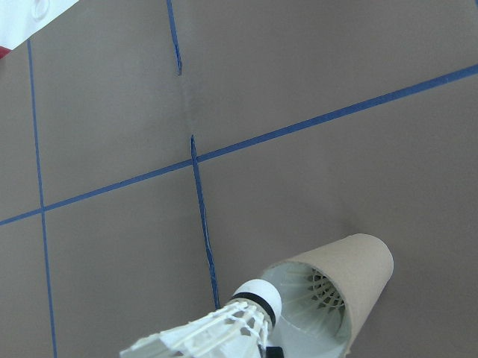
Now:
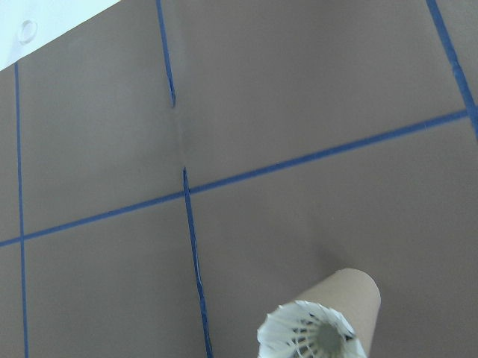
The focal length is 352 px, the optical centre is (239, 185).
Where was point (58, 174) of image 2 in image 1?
[73, 146]
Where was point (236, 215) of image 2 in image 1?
[244, 182]
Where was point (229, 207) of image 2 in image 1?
[237, 174]
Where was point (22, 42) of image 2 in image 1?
[34, 17]
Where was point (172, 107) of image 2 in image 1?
[178, 73]
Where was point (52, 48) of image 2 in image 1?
[62, 21]
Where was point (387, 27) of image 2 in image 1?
out of view
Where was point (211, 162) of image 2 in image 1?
[218, 128]
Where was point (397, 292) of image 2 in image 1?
[411, 257]
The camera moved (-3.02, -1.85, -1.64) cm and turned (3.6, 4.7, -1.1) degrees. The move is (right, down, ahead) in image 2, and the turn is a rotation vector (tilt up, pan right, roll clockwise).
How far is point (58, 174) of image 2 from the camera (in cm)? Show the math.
In image 1: (73, 146)
Lens distortion: small
Corrected for the turn = (73, 146) rotated by (-3.6, -4.7, 1.1) degrees = (38, 163)
Disparity in x = 38 - 58 = -20 px
Pixels from centre = 38 - 239 = -201 px
Depth = (focal length × move right - pixels from centre × move ahead) / disparity = (352 × (-3.02) - (-201) × (-1.64)) / (-20) = (-1063.04 - 329.64) / (-20) = -1392.68 / (-20) = 69.6 cm
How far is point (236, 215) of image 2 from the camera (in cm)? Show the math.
In image 1: (244, 182)
Lens distortion: small
Corrected for the turn = (244, 182) rotated by (-3.6, -4.7, 1.1) degrees = (215, 204)
Disparity in x = 215 - 236 = -21 px
Pixels from centre = 215 - 239 = -24 px
Depth = (focal length × move right - pixels from centre × move ahead) / disparity = (352 × (-3.02) - (-24) × (-1.64)) / (-21) = (-1063.04 - 39.36) / (-21) = -1102.4 / (-21) = 52.5 cm
